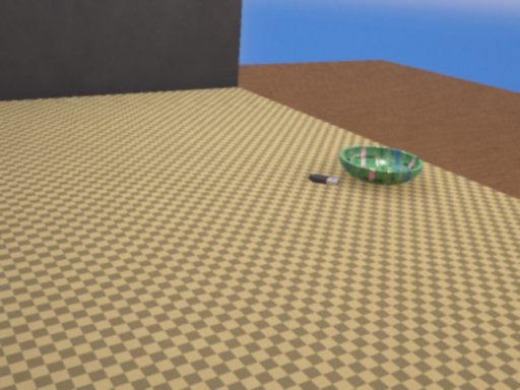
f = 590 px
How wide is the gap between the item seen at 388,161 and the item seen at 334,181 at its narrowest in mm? 14 millimeters
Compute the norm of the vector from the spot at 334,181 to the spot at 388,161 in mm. 103 millimeters
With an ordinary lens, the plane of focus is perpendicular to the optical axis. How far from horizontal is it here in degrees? 68°
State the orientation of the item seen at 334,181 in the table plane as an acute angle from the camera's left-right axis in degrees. 21°
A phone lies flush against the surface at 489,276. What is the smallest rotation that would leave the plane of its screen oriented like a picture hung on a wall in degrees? 90°
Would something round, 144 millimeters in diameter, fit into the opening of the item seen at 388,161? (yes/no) no
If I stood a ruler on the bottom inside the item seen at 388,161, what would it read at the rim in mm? 19 millimeters
